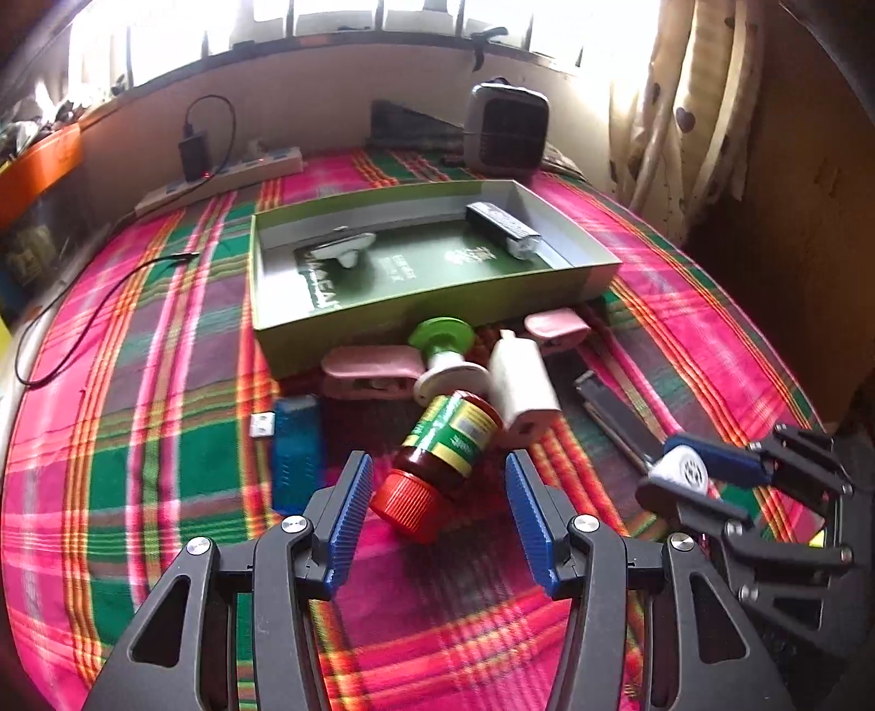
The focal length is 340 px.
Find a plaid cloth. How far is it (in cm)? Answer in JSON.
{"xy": [475, 623], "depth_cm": 10.1}
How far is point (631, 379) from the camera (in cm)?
18.6
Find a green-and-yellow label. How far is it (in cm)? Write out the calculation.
Pixel: (454, 428)
Edges: (423, 415), (482, 451)
Size in pixels = sqrt((482 - 423)^2 + (451 - 415)^2) = 69 px
Actual size: about 2.6 cm
Distance from the camera = focal length * actual size / size in pixels = 340 * 2.6 / 69 = 12.8 cm
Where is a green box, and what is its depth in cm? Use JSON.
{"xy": [426, 265], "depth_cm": 23.2}
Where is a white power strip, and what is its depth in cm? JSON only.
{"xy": [284, 161], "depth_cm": 35.0}
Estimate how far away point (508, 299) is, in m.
0.189
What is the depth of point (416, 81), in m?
0.399
